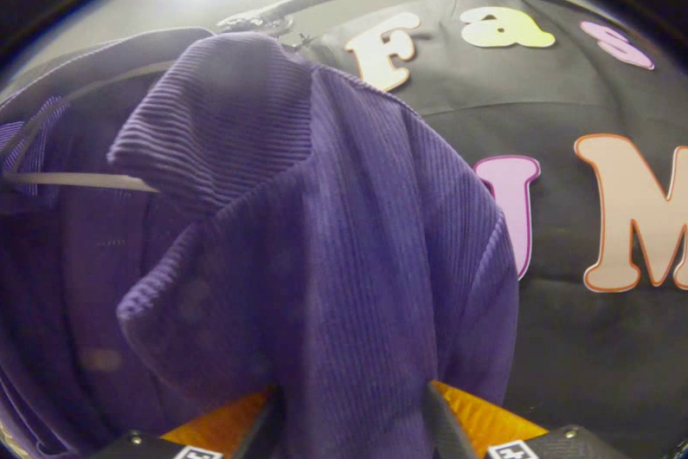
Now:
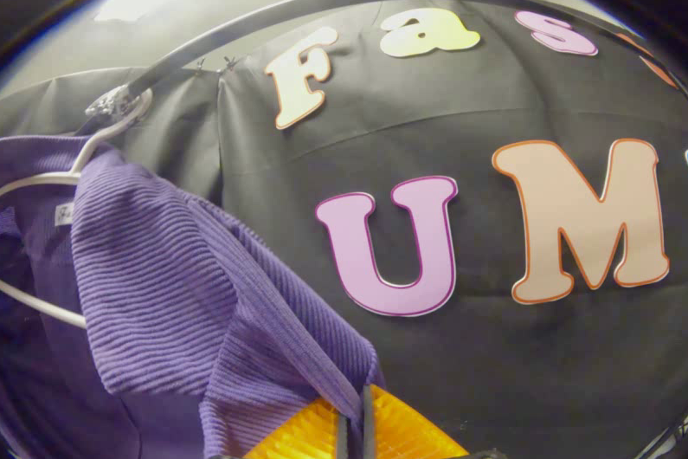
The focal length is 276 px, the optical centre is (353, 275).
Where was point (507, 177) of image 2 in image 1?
[588, 165]
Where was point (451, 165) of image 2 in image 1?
[533, 148]
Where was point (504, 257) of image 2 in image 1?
[579, 242]
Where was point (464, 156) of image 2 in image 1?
[545, 141]
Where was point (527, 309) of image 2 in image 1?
[593, 298]
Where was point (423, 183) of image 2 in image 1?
[507, 161]
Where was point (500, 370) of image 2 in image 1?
[558, 360]
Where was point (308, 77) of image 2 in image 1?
[391, 55]
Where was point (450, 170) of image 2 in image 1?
[533, 152]
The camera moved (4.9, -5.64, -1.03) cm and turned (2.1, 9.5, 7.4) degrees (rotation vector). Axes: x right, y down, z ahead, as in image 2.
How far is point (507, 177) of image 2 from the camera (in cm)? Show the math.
Match in image 1: (588, 165)
Lens distortion: too large to triangulate
Depth by eye ≈ 37.0 cm
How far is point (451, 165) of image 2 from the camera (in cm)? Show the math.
Match in image 1: (533, 148)
Lens distortion: too large to triangulate
Depth by eye ≈ 41.8 cm
